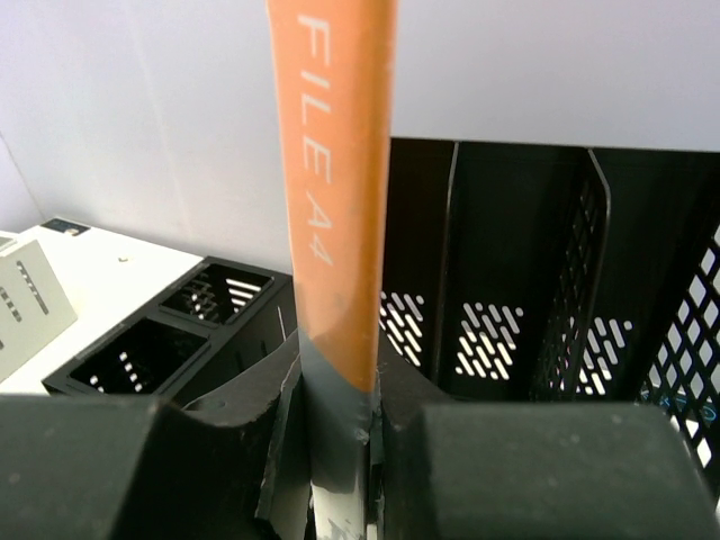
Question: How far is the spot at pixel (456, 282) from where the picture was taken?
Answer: 34.3cm.

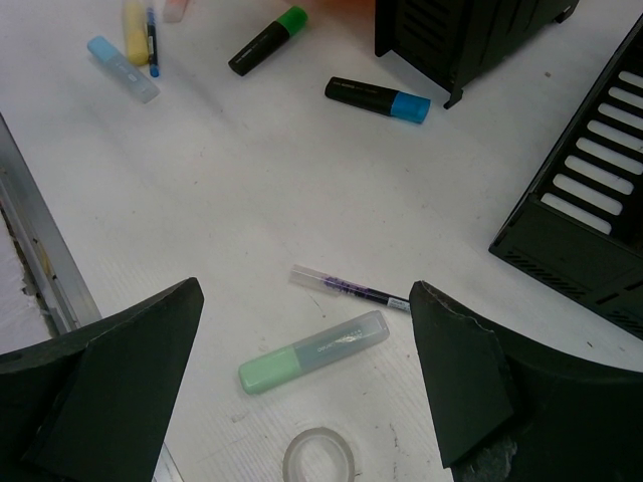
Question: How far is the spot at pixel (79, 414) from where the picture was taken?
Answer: 7.6cm.

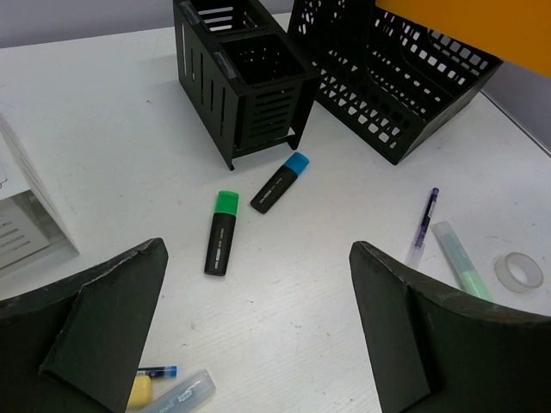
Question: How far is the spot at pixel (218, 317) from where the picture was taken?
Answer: 35.6cm.

